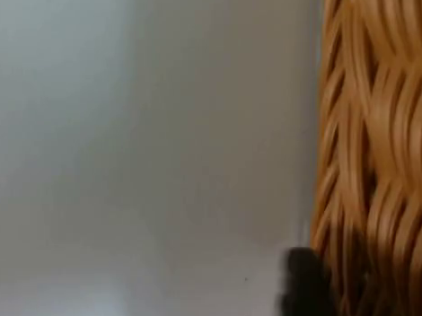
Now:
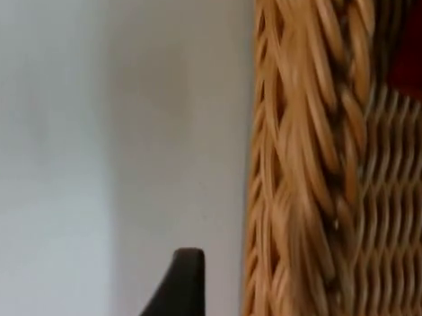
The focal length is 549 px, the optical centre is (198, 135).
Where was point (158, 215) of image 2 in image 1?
[186, 312]
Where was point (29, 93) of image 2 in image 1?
[9, 154]
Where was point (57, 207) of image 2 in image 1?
[49, 315]
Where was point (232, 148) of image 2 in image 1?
[281, 214]
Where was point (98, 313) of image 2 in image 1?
out of view
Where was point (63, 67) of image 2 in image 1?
[60, 114]
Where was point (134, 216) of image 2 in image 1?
out of view
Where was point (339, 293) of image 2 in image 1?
on the gripper
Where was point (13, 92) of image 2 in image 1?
out of view
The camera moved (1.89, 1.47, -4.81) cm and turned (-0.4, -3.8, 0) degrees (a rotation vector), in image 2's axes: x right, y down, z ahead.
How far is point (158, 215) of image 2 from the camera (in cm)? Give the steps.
In image 1: (186, 312)
Lens distortion: small
With the camera's turn undone = (186, 312) rotated by (0.4, 3.8, 0) degrees = (222, 308)
Disparity in y = 308 - 215 = 93 px
Pixels from centre = 308 - 135 = 173 px
Depth = (focal length × move down - pixels from centre × move ahead) / disparity = (549 × 1.47 - 173 × (-4.81)) / 93 = (807.03 - (-832.13)) / 93 = 1639.16 / 93 = 17.6 cm
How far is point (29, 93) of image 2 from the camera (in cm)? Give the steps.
In image 1: (9, 154)
Lens distortion: small
With the camera's turn undone = (9, 154) rotated by (0.4, 3.8, 0) degrees = (49, 150)
Disparity in y = 150 - 93 = 57 px
Pixels from centre = 150 - 135 = 15 px
Depth = (focal length × move down - pixels from centre × move ahead) / disparity = (549 × 1.47 - 15 × (-4.81)) / 57 = (807.03 - (-72.15)) / 57 = 879.18 / 57 = 15.4 cm
